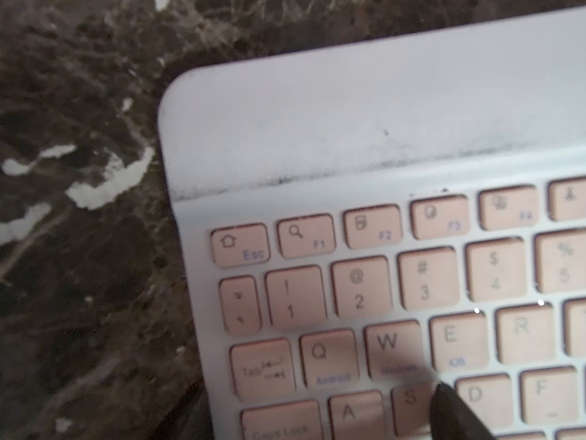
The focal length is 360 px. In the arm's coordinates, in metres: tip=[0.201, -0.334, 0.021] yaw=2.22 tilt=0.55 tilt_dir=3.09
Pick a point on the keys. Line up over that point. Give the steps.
Keys: at (562, 262)
Spot straight below the gripper: (317, 405)
Error right in the image ≈ 0.057 m
Error up in the image ≈ 0.036 m
Image right, in the arm's axes = (cos(yaw), sin(yaw)) = (cos(2.22), sin(2.22)) = (-0.605, 0.797)
Image up, in the arm's axes = (-sin(yaw), cos(yaw)) = (-0.797, -0.605)
Move = error right · image right + error up · image up = 0.057 · (-0.605, 0.797) + 0.036 · (-0.797, -0.605) = (-0.063, 0.024) m
New position = tip + move = (0.201, -0.334) + (-0.063, 0.024) = (0.138, -0.310) m
Length of the move = √((-0.063)² + 0.024²) = 0.067 m
Already lined up (within 0.02 m)? 0.067 ≥ 0.02, so no
